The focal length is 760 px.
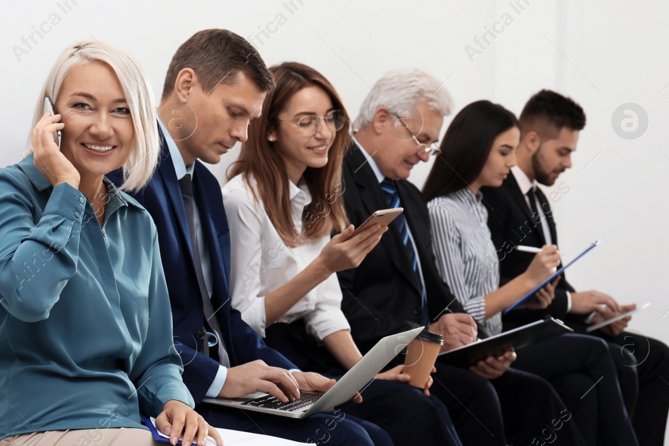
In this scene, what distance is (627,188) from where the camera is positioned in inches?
180

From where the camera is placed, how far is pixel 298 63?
8.80ft

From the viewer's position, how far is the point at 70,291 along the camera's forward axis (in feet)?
4.89

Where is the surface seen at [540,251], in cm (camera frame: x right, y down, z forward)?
(83, 12, 313)

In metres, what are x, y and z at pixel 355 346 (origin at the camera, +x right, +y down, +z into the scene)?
(0.07, 0.41, 2.51)

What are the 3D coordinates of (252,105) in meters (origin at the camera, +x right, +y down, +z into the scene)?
(-0.24, -0.34, 2.23)

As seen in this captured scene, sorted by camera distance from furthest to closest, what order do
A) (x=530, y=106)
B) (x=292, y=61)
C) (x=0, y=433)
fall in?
(x=530, y=106), (x=292, y=61), (x=0, y=433)

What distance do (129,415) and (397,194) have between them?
1772mm

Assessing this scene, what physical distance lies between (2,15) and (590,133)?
141 inches

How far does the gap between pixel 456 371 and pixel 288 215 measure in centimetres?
78

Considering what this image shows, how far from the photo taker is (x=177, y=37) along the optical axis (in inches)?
103

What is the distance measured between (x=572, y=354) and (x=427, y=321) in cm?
70

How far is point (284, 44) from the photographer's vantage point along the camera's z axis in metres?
3.21

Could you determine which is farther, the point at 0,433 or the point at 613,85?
the point at 613,85

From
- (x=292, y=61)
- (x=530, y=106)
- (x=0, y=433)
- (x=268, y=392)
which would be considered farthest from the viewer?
(x=530, y=106)

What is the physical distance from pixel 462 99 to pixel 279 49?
157 cm

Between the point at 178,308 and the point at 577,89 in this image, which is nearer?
the point at 178,308

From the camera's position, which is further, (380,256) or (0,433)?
(380,256)

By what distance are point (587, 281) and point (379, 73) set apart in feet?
6.11

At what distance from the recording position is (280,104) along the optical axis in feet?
8.63

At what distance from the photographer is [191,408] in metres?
1.55

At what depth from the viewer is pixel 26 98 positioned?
6.77 ft

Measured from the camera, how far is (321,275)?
2.30 meters
